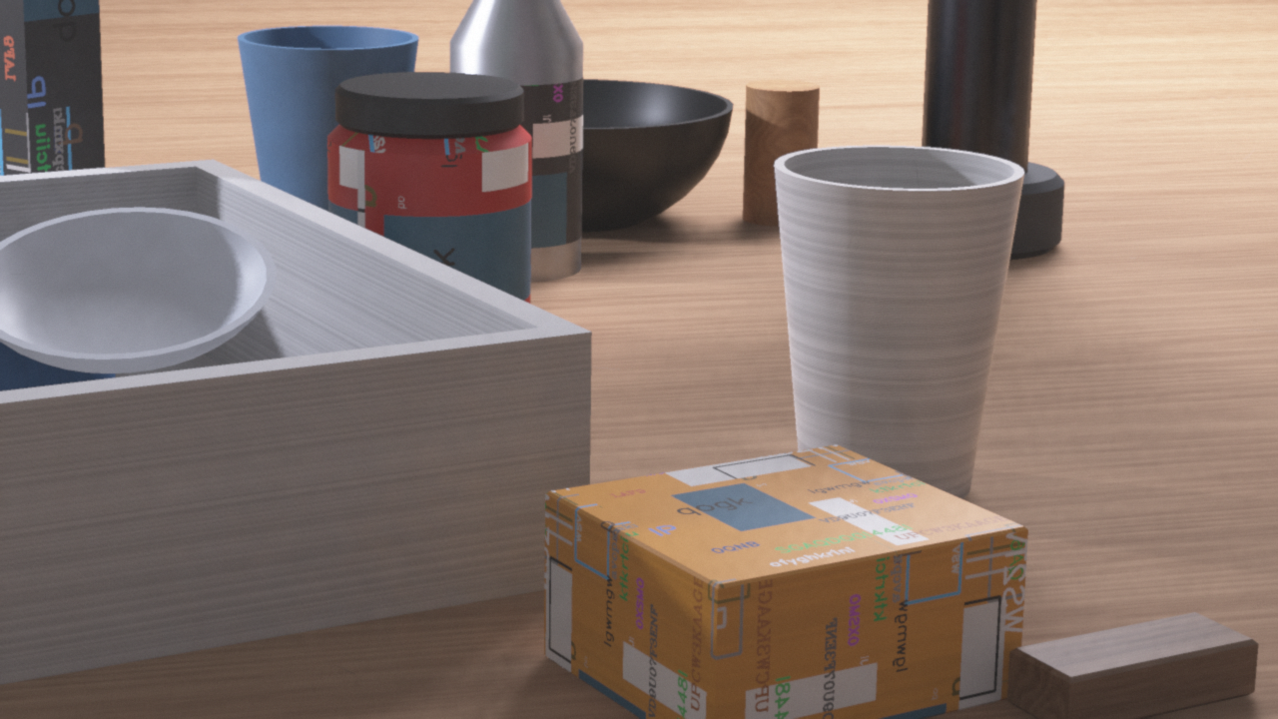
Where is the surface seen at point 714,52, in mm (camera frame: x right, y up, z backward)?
(54, 218, -1839)

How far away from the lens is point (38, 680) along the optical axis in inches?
26.45

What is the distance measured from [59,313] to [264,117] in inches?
15.81

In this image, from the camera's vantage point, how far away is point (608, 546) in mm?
656

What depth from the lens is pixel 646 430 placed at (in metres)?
0.91

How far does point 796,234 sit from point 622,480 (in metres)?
0.15

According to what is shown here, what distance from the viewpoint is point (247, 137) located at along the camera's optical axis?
1.47 meters

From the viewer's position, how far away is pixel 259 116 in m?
1.19

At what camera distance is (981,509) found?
0.67m

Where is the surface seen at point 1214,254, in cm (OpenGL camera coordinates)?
(26.8, 4.9, -120.6)

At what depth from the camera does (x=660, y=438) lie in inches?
35.28

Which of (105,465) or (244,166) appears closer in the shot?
(105,465)

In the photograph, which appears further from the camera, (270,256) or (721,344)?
(721,344)

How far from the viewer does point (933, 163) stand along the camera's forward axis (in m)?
0.85

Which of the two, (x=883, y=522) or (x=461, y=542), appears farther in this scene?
(x=461, y=542)

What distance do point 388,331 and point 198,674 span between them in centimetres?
18.1

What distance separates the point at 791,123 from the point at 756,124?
17mm
